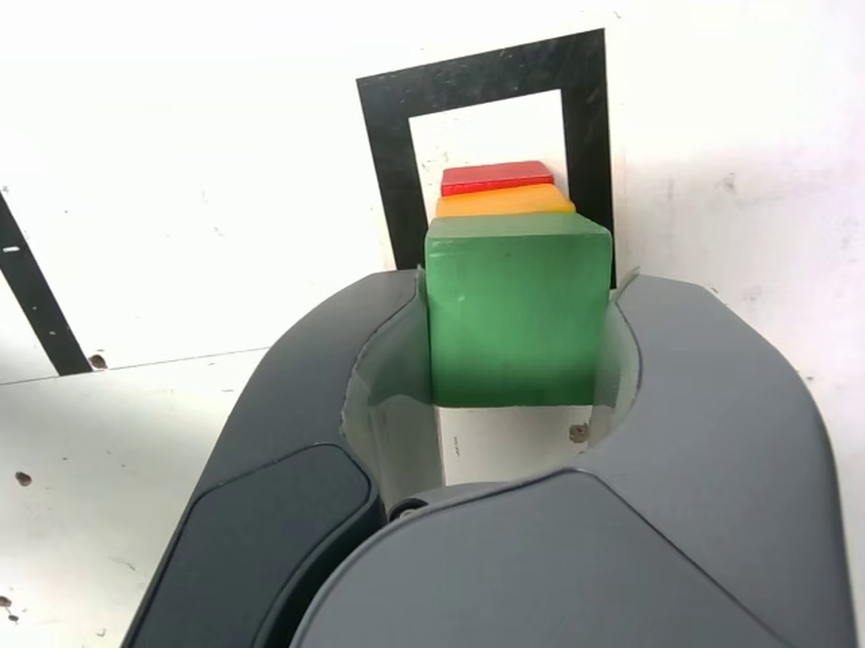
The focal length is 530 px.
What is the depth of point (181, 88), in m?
0.215
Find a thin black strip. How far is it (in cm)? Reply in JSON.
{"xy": [34, 290], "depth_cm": 25.7}
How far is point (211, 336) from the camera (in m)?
0.262
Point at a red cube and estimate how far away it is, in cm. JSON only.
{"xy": [495, 176], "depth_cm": 19.3}
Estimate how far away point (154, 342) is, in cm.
26.5
